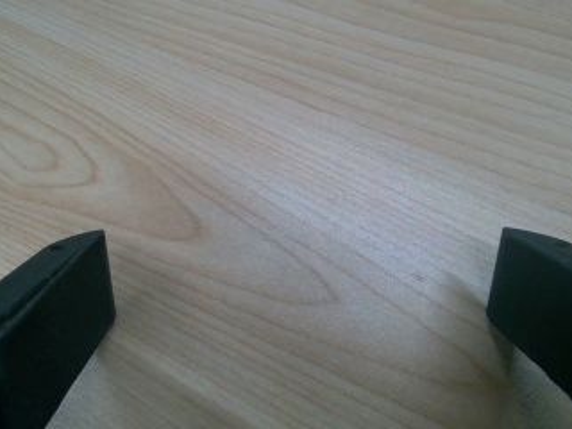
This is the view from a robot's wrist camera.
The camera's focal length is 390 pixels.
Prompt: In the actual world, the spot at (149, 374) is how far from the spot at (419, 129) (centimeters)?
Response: 10.5 centimeters

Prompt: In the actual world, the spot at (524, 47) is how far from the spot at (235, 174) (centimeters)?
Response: 11.7 centimeters

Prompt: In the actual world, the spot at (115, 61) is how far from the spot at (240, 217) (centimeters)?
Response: 7.6 centimeters

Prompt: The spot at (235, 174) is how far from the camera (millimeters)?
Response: 114 millimeters

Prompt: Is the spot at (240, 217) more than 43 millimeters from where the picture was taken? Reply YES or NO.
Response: YES

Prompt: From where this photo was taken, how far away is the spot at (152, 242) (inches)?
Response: 4.1 inches

